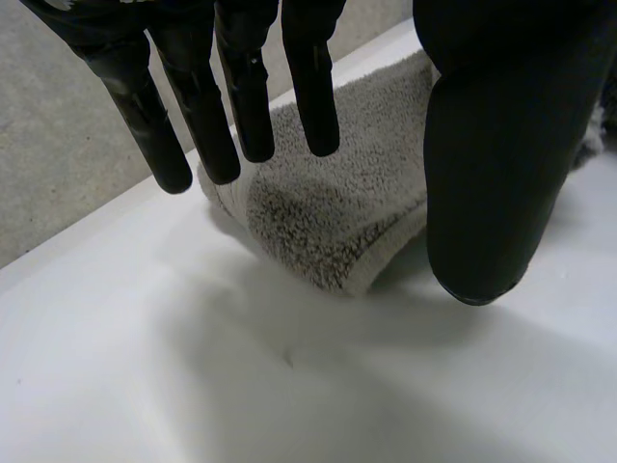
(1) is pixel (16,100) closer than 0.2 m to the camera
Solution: No.
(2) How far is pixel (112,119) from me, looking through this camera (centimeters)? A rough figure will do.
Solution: About 54 cm.
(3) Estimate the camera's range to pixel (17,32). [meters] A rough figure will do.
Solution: About 0.46 m.
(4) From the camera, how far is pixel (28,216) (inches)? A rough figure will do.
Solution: About 20 in.
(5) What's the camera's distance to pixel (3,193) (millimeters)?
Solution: About 480 mm.
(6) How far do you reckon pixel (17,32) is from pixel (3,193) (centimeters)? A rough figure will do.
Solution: About 20 cm.
